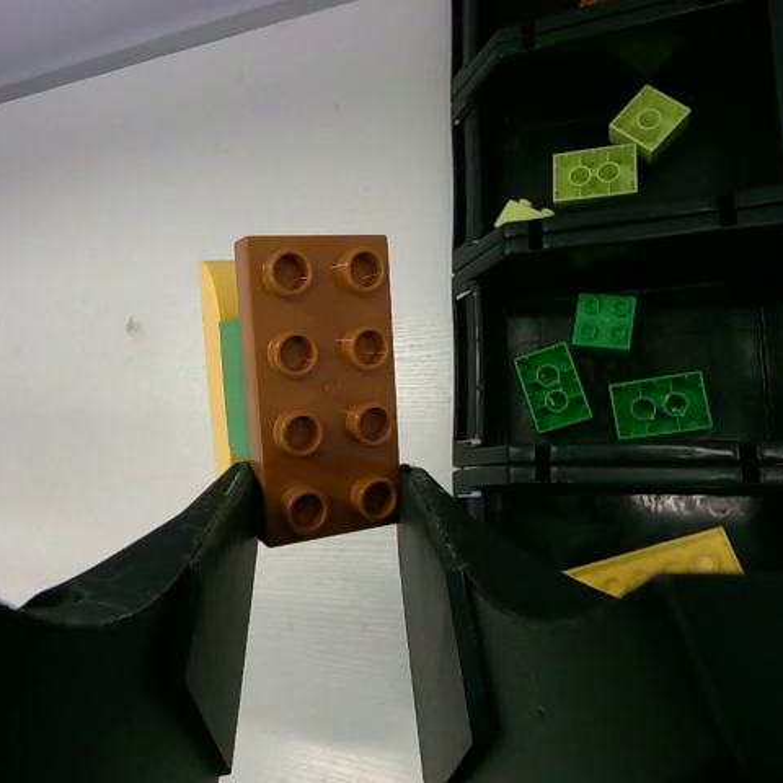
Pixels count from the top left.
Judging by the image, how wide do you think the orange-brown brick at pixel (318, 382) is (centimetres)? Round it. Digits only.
3
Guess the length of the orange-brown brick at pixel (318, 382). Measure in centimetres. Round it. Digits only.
6
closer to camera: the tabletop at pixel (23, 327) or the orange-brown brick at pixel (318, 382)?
orange-brown brick
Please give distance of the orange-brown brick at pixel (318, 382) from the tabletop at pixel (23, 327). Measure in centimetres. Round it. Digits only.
54
